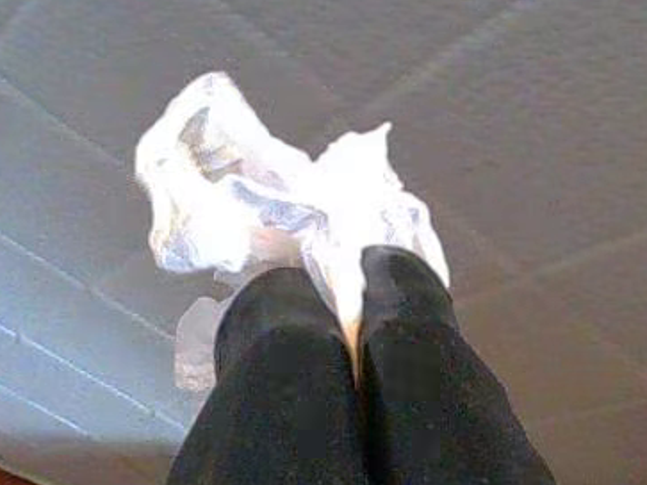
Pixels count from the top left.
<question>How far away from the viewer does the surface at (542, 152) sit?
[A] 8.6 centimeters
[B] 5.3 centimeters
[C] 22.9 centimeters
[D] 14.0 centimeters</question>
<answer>[C]</answer>
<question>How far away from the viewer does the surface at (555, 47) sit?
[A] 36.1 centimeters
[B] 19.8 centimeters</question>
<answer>[B]</answer>
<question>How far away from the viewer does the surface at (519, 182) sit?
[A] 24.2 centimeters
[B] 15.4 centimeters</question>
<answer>[A]</answer>
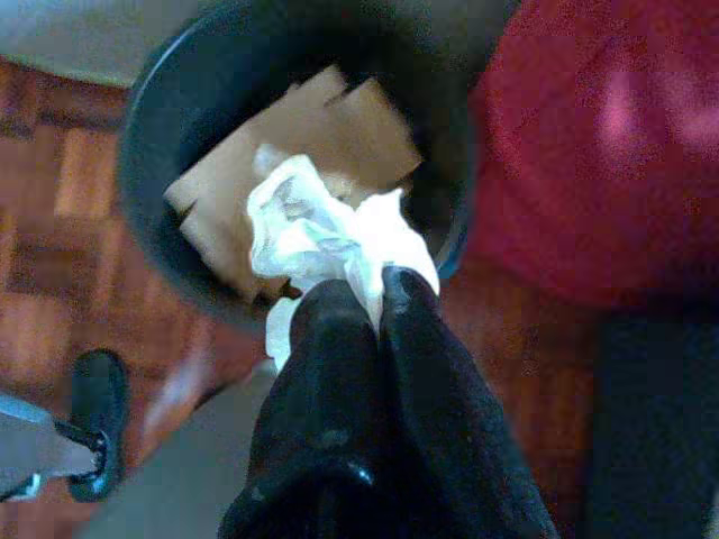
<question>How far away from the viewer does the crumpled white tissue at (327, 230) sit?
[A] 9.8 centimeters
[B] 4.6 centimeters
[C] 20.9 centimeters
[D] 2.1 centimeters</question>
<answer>[A]</answer>
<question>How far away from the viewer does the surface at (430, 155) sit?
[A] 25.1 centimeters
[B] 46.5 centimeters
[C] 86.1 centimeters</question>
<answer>[B]</answer>
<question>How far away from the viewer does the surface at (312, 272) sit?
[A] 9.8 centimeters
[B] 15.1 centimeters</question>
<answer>[A]</answer>
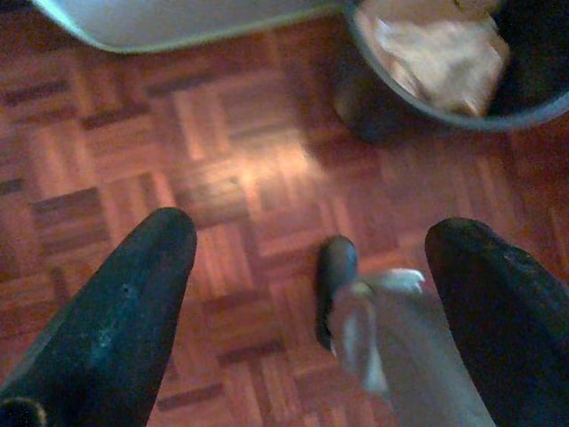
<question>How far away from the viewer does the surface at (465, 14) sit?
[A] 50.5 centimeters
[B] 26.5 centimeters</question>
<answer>[A]</answer>
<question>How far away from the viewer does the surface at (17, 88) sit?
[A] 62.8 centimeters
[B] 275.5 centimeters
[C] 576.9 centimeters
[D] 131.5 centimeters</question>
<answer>[A]</answer>
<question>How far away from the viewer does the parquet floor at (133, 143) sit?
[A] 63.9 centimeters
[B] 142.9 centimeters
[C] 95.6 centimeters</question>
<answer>[A]</answer>
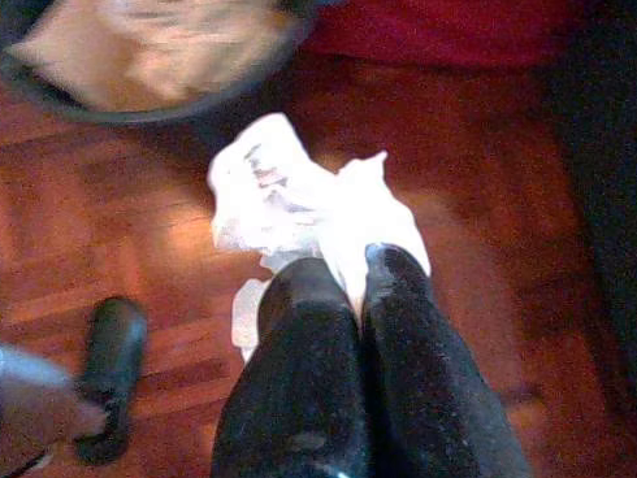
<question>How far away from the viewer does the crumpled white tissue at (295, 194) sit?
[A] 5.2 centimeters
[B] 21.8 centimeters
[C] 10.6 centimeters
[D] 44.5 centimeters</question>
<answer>[C]</answer>
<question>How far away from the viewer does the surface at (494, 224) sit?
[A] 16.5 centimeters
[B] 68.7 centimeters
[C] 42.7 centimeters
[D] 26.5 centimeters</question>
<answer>[B]</answer>
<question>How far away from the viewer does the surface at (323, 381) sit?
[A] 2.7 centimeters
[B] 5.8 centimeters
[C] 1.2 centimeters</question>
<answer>[B]</answer>
